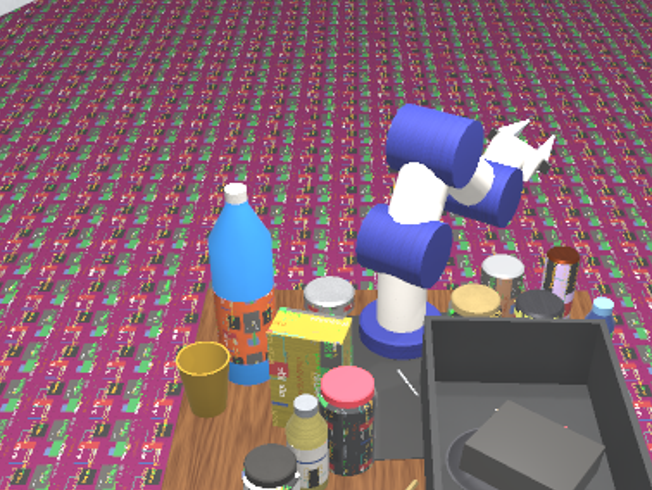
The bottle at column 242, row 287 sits 4.1 ft from the camera.
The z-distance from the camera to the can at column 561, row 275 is 4.5 ft.
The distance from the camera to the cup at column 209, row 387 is 4.1 ft.
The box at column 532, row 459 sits 3.6 ft from the camera.
